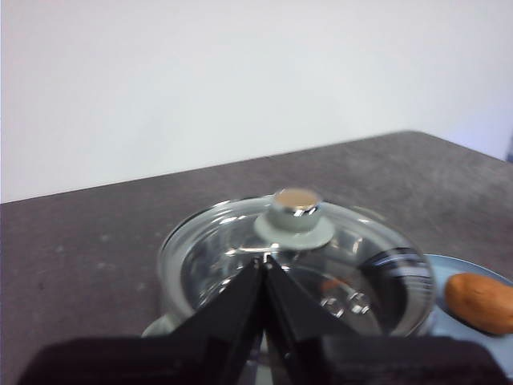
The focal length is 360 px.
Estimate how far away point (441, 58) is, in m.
1.110
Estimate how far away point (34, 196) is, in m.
0.697
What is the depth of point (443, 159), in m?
0.958
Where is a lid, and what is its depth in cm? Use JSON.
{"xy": [357, 266], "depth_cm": 38.4}
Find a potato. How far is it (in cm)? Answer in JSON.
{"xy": [478, 298], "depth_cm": 42.9}
